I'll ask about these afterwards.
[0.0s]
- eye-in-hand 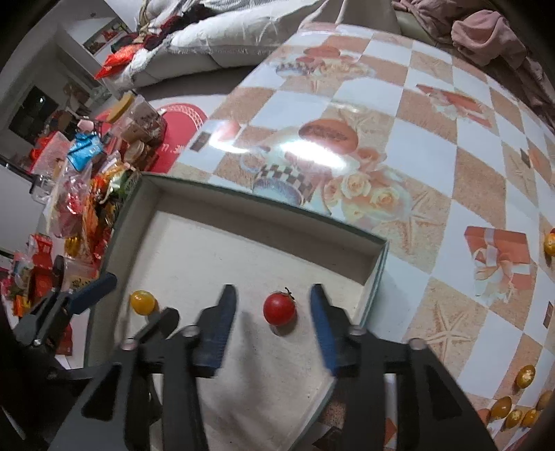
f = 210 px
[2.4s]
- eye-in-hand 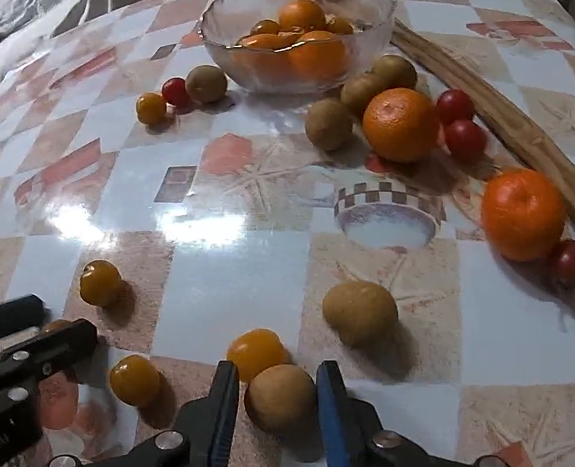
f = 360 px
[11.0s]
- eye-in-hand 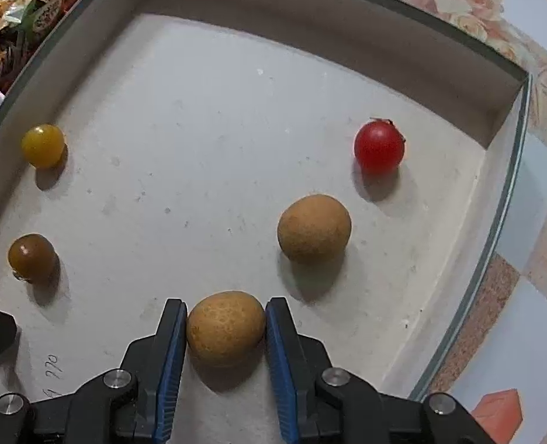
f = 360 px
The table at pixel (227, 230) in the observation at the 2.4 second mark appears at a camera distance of 17 cm.
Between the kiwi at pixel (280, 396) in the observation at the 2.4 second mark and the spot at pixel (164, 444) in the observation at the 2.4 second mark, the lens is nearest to the spot at pixel (164, 444) in the observation at the 2.4 second mark.
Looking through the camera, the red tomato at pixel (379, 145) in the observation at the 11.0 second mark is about 13 cm away.
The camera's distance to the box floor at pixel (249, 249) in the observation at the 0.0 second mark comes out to 15 cm.
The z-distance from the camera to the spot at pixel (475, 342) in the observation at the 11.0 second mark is 12 cm.
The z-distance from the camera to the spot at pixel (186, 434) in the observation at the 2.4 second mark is 7 cm.
